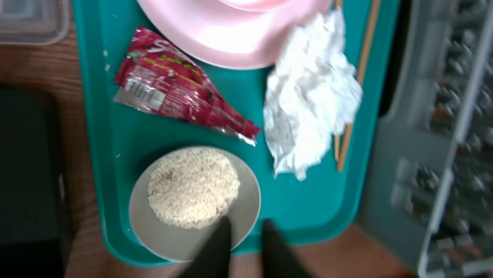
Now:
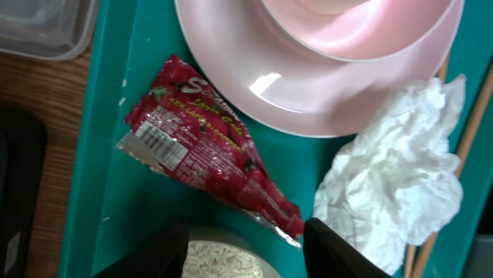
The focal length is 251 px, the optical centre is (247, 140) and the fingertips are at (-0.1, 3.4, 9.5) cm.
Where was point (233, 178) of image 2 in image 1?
[201, 108]
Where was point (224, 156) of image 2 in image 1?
[192, 94]
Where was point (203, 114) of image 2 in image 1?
[171, 66]
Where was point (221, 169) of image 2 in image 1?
[192, 103]
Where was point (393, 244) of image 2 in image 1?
[317, 133]
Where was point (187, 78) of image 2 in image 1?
[153, 41]
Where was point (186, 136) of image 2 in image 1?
[162, 84]
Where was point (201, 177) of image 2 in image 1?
[179, 111]
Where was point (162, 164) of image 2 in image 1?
[149, 107]
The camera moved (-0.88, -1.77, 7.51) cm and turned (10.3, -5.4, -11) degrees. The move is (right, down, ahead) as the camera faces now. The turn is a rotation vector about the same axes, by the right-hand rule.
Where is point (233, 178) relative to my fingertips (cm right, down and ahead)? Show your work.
In image 1: (201, 108)
Lens distortion: small
Without the rotation = (201, 108) rotated by (-10.3, 5.4, 11) degrees = (228, 147)
Parallax in y = 147 - 178 = -31 px
Pixels from centre = 147 - 140 = 7 px
Depth = (focal length * move down - pixels from centre * move ahead) / parallax = (251 * (-1.77) - 7 * 7.51) / (-31) = (-444.27 - 52.57) / (-31) = -496.84 / (-31) = 16.0 cm
Right of the camera = (x - centre x) * depth / focal length = (233 - 247) * 16.0 / 251 = -0.9 cm
Down from the camera = (y - centre y) * depth / focal length = (178 - 140) * 16.0 / 251 = 2.4 cm
Offset = (right, down, depth) - fingertips = (-0.9, 2.4, 16.0) - (-0.1, 3.4, 9.5) = (-0.8, -1.0, 6.5) cm
Is that point where the fingertips would close? no
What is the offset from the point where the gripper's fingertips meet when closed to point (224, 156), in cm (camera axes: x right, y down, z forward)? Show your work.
In image 1: (192, 94)
Lens distortion: small
Without the rotation = (192, 94) rotated by (-10.3, 5.4, 11) degrees = (222, 133)
Parallax in y = 133 - 156 = -23 px
Pixels from centre = 133 - 140 = -7 px
Depth = (focal length * move down - pixels from centre * move ahead) / parallax = (251 * (-1.77) - (-7) * 7.51) / (-23) = (-444.27 - (-52.57)) / (-23) = -391.7 / (-23) = 17.0 cm
Right of the camera = (x - centre x) * depth / focal length = (224 - 247) * 17.0 / 251 = -1.6 cm
Down from the camera = (y - centre y) * depth / focal length = (156 - 140) * 17.0 / 251 = 1.1 cm
Offset = (right, down, depth) - fingertips = (-1.6, 1.1, 17.0) - (-0.1, 3.4, 9.5) = (-1.5, -2.3, 7.5) cm
Is that point where the fingertips would close? no
